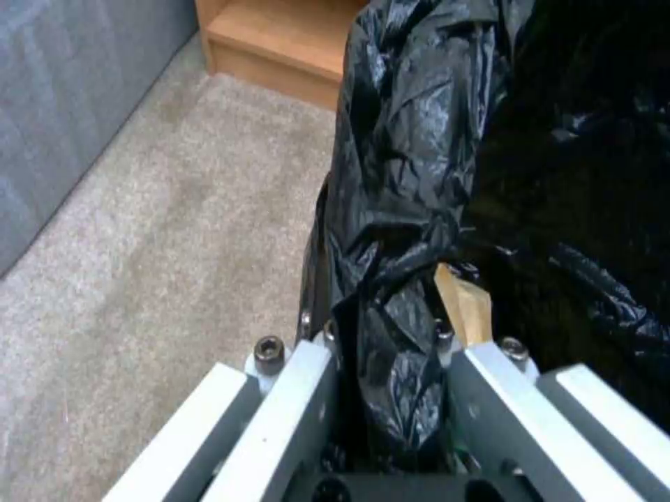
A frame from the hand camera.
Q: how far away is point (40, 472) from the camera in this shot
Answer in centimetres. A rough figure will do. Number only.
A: 33
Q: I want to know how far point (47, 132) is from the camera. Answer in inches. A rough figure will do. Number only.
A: 17
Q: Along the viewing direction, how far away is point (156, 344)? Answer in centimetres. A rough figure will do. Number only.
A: 40
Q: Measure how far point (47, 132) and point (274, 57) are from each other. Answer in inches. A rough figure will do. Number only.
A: 13
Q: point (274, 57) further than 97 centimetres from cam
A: no
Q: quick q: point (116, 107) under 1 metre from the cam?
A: yes
